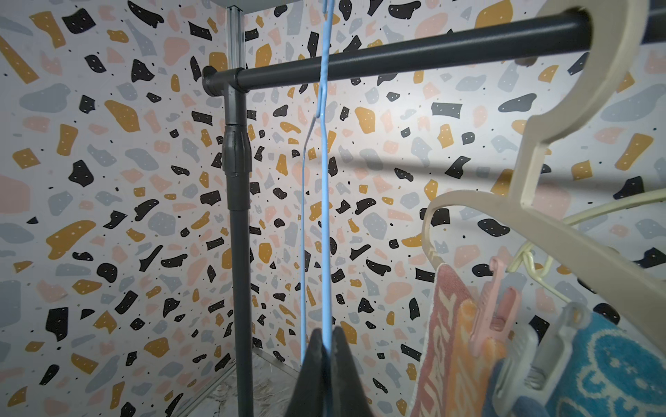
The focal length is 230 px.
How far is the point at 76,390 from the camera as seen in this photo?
45.3cm

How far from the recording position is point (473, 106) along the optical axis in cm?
42.6

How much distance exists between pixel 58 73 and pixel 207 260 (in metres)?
0.46

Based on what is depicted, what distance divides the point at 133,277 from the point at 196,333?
0.797 ft

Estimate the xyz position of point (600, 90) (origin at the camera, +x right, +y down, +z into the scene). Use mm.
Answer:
(120, -48, 103)

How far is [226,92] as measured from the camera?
0.25m

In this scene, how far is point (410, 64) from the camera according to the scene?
167mm

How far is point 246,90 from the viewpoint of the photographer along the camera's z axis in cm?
25.5

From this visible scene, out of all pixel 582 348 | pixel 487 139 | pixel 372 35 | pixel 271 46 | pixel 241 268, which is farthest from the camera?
pixel 271 46

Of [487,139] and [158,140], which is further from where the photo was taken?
[158,140]

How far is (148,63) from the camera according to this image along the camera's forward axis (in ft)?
1.60

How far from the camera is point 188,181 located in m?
0.59

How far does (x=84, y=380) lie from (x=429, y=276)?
0.73m

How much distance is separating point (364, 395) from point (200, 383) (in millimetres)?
856

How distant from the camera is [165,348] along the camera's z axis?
0.59m

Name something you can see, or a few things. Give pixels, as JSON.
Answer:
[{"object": "thin blue wire hanger", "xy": [325, 217]}]

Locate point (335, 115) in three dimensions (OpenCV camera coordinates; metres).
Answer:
(0.018, -0.200, 0.550)

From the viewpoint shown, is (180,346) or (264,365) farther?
(264,365)
